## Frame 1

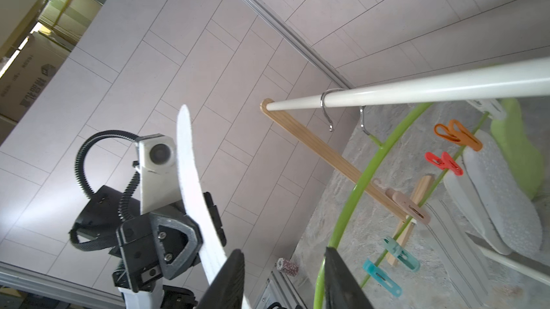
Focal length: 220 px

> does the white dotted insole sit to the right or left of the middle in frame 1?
right
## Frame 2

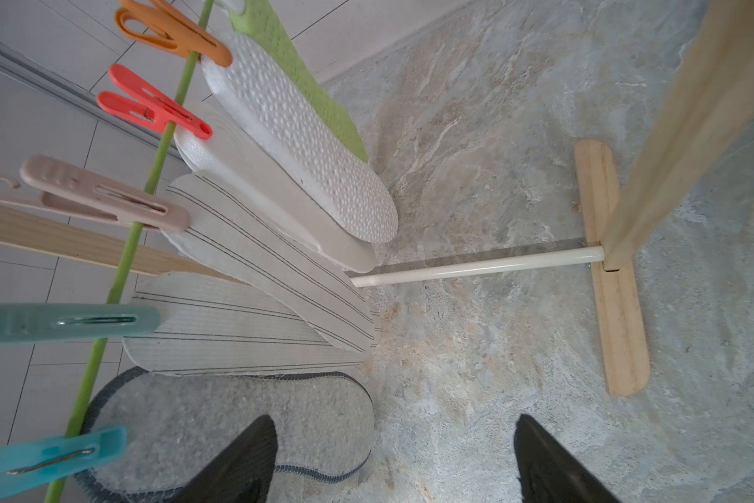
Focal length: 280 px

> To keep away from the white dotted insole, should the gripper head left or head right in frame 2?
right
